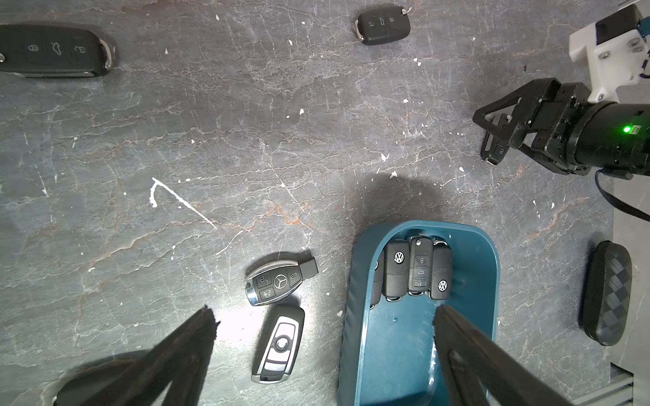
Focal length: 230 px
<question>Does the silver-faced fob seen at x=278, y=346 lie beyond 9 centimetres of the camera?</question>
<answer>Yep.</answer>
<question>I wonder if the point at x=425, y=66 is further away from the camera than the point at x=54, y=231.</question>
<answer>Yep.</answer>
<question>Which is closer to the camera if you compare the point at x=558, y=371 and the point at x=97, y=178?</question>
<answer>The point at x=97, y=178.</answer>
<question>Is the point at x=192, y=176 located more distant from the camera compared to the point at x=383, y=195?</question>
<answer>Nope.</answer>
